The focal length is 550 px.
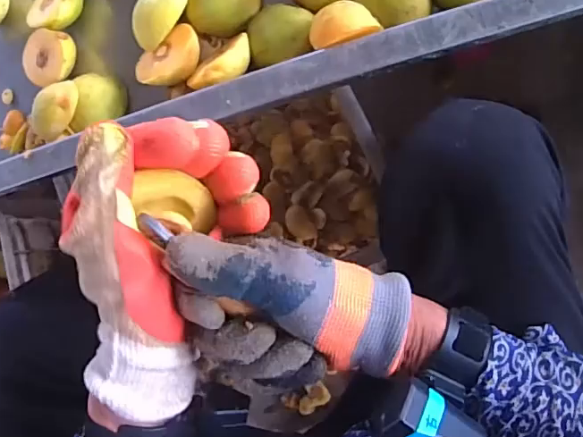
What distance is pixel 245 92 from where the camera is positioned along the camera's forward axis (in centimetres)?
39.1

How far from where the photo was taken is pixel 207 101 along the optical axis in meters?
0.396

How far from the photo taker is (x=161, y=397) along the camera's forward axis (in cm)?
31.9

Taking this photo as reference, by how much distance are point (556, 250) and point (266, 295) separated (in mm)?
186

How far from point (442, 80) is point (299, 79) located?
467 mm

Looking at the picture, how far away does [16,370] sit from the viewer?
0.436 metres

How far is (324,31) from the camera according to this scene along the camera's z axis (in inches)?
14.92

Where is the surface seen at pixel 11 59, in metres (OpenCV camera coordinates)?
(-0.286, -0.163, 0.498)

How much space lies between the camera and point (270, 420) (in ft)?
2.747

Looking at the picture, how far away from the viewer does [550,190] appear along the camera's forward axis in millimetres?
330

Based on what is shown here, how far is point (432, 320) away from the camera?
0.307 metres

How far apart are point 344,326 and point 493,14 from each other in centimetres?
23.9

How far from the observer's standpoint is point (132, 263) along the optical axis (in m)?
0.285

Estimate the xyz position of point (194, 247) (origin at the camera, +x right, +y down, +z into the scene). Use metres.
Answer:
(-0.050, 0.015, 0.280)

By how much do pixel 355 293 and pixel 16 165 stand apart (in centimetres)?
31.5

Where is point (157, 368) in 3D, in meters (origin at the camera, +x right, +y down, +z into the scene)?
(-0.077, 0.091, 0.313)
